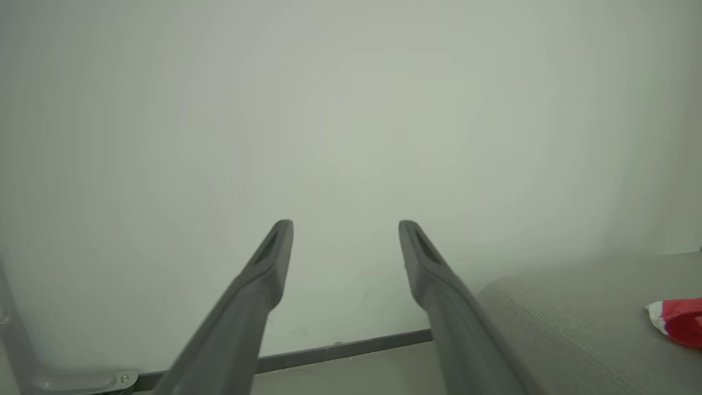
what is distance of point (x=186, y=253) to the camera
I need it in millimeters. Close to 573 millimeters.
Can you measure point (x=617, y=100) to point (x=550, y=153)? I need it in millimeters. Around 286 millimeters.
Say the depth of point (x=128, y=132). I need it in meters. Maybe 0.488 meters.
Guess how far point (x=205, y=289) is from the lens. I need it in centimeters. Depth: 60.7 centimeters.
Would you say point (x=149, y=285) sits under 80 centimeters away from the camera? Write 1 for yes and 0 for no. 1
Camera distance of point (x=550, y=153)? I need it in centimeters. Somewhere near 78.4 centimeters.
